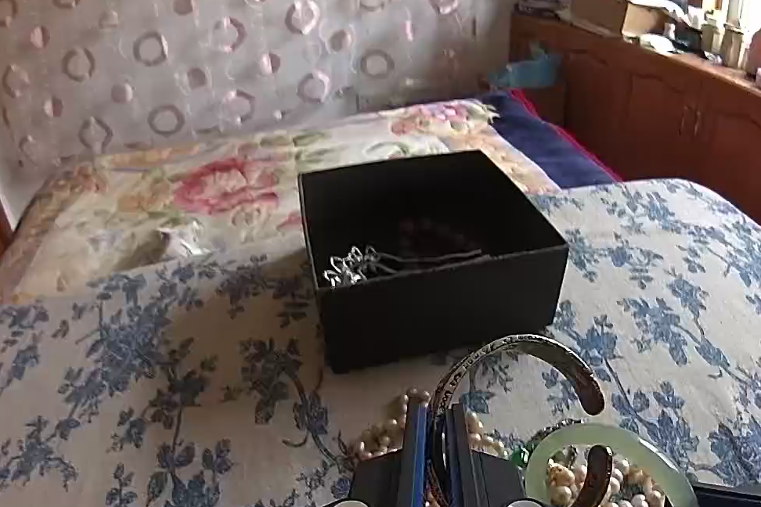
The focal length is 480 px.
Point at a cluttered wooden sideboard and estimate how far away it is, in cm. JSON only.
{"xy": [687, 117], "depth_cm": 130.4}
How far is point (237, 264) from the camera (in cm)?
31.5
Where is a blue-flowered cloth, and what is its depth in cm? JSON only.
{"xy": [138, 414], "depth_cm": 21.6}
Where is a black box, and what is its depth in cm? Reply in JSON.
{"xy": [387, 318], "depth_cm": 22.8}
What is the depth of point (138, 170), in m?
1.086
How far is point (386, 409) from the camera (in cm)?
22.9
